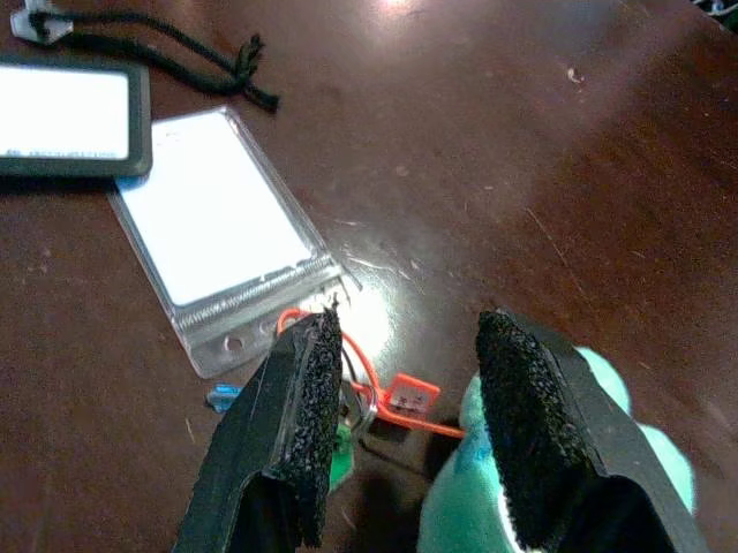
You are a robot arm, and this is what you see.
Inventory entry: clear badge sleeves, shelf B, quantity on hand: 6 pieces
Is the point at column 563, row 82 less than 9 inches from the camera? Return a boolean.
false
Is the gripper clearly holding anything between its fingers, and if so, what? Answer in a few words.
Nothing clearly held
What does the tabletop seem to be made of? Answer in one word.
Wood
What's the difference between how far the point at column 142, row 527 is and how far the point at column 232, row 423 is from the camera, in inches?
about 1.6 inches
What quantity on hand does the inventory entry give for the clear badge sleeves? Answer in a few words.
6 pieces
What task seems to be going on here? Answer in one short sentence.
The gripper seems to be reaching for small items on the table.
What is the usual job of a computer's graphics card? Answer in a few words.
Rendering images for display
What's the distance from my viewpoint to the spot near column 369, row 398, in inches?
about 5.9 inches
